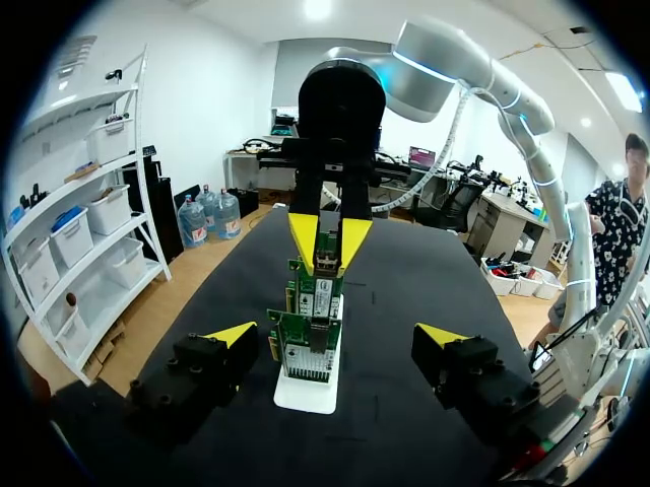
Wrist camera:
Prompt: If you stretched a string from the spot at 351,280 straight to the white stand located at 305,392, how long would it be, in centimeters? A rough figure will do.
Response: 26

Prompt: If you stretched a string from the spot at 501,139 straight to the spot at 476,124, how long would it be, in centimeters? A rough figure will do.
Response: 47

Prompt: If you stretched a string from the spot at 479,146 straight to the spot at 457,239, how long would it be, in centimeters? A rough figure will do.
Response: 278

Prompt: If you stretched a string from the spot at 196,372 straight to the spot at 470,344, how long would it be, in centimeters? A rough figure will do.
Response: 11

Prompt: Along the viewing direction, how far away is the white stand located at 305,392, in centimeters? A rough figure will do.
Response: 23

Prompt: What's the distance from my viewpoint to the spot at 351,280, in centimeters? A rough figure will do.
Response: 45

